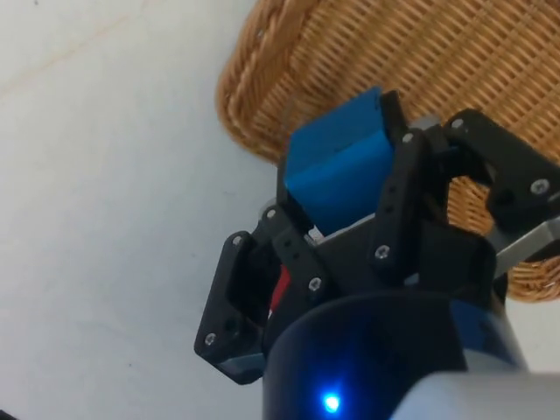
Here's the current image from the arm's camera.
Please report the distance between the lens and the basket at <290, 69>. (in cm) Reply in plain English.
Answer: The z-distance from the camera to the basket at <290, 69> is 33.8 centimetres.
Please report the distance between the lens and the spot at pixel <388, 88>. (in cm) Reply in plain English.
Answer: The z-distance from the camera to the spot at pixel <388, 88> is 34.5 centimetres.
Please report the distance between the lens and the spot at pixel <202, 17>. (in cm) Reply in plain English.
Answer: The z-distance from the camera to the spot at pixel <202, 17> is 33.2 centimetres.
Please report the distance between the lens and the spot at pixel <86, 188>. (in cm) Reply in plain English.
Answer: The z-distance from the camera to the spot at pixel <86, 188> is 41.1 centimetres.
